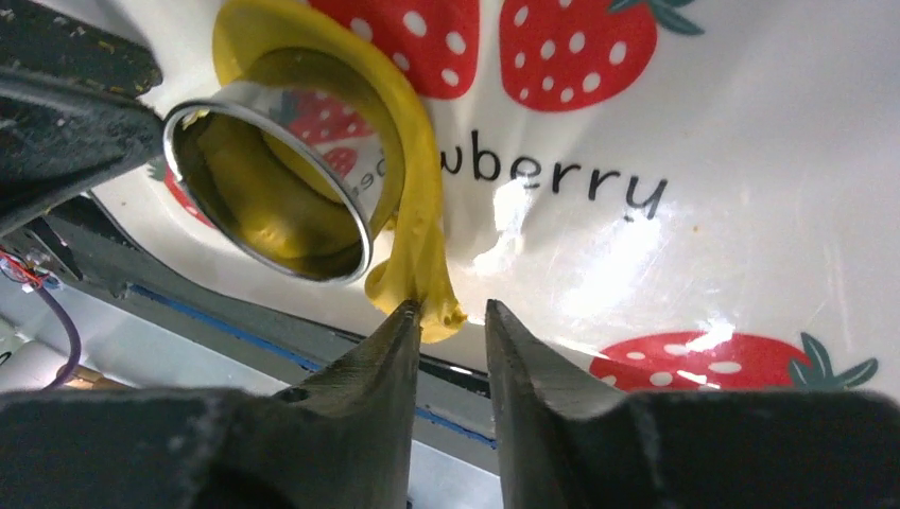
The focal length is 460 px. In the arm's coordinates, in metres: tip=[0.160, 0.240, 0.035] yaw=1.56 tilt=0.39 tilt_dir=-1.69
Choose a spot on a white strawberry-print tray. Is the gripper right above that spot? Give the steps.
White strawberry-print tray: at (667, 129)
Going straight down, the gripper lands at: (452, 308)
Offset right in the image ≈ 0.044 m
Offset up in the image ≈ 0.065 m
Image right, in the arm's axes = (cos(yaw), sin(yaw)) = (cos(1.56), sin(1.56)) = (0.011, 1.000)
Image up, in the arm's axes = (-sin(yaw), cos(yaw)) = (-1.000, 0.011)
Move = offset right · image right + offset up · image up = 0.044 · (0.011, 1.000) + 0.065 · (-1.000, 0.011) = (-0.065, 0.045) m
Goal = tip + move = (0.160, 0.240) + (-0.065, 0.045) = (0.095, 0.285) m
Length of the move = √((-0.065)² + 0.045²) = 0.079 m
Lined up (within 0.02 m)? 0.079 ≥ 0.02, so no
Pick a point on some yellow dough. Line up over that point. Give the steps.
Yellow dough: at (260, 25)
Going straight down, the gripper lands at: (452, 308)
Offset right in the image ≈ -0.059 m
Offset up in the image ≈ 0.076 m
Image right, in the arm's axes = (cos(yaw), sin(yaw)) = (cos(1.56), sin(1.56)) = (0.011, 1.000)
Image up, in the arm's axes = (-sin(yaw), cos(yaw)) = (-1.000, 0.011)
Move = offset right · image right + offset up · image up = -0.059 · (0.011, 1.000) + 0.076 · (-1.000, 0.011) = (-0.077, -0.058) m
Goal = tip + move = (0.160, 0.240) + (-0.077, -0.058) = (0.083, 0.182) m
Length of the move = √((-0.077)² + (-0.058)²) = 0.096 m
Lined up before the move (within 0.02 m)? 0.096 ≥ 0.02, so no
